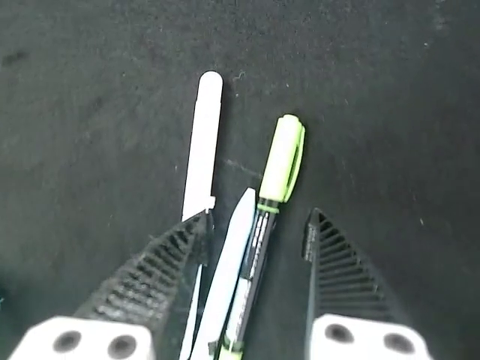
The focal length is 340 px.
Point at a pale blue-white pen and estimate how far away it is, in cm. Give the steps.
Position in the image: (229, 277)
Edges: (215, 272), (237, 279)
Size in the image = √((237 − 215)² + (279 − 272)²) = 23 px
Actual size ≈ 1.2 cm
Distance = focal length × actual size ÷ size in the image = 340 × 1.2 ÷ 23 = 17.7 cm
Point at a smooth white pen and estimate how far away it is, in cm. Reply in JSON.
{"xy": [202, 142], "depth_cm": 17.4}
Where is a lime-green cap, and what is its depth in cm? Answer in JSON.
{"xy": [280, 157], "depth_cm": 16.4}
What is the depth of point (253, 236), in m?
0.168
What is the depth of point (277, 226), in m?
0.172
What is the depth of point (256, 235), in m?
0.167
